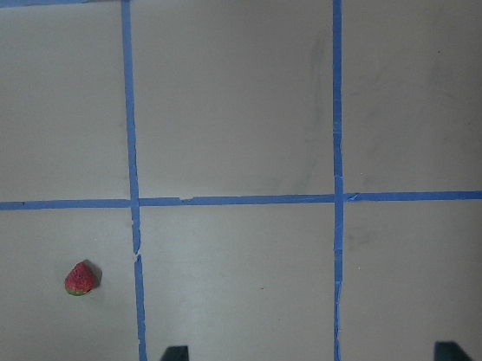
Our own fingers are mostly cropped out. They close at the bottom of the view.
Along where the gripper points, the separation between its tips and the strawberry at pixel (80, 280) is 11.9 in.
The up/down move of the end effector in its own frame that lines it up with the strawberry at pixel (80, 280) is 2.3 in down.
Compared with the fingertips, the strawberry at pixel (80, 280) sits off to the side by 9.7 in to the left.
